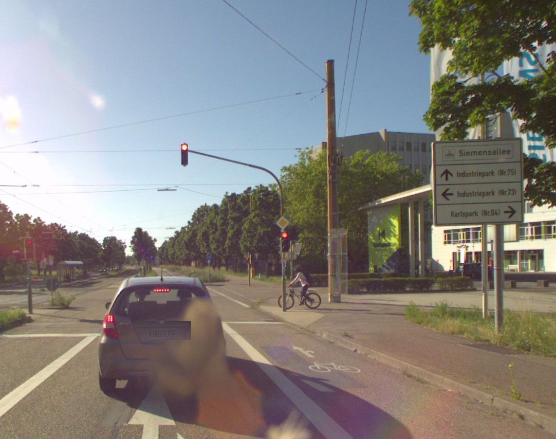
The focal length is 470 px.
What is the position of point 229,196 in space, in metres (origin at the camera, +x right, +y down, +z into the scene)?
(-8.49, -3.65, 79.40)

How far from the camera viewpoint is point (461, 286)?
117 feet

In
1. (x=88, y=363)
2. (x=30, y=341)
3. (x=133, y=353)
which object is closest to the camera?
(x=133, y=353)

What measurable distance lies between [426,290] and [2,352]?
30.3 metres

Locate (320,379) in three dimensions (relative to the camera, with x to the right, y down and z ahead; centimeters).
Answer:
(56, 228, 690)

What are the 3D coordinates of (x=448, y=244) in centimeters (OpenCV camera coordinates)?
(2647, 447, 8574)

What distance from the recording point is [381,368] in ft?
26.3

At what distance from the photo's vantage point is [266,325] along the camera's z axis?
47.0 feet

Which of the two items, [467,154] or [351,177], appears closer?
[467,154]

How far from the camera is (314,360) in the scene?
847 cm

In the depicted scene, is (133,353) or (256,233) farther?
(256,233)

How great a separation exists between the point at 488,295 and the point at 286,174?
3515 centimetres

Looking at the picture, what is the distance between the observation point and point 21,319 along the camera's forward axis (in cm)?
1381

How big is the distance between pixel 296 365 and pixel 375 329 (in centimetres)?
474

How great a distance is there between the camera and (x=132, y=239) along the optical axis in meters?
54.7

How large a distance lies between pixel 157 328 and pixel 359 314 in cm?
1229

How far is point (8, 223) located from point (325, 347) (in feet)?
252

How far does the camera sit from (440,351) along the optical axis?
9129 mm

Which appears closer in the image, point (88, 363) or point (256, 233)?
point (88, 363)

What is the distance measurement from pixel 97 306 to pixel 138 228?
34.2 metres

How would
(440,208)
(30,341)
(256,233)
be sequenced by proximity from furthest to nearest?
(256,233), (440,208), (30,341)

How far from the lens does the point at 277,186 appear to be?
61.8m

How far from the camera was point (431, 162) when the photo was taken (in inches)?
447
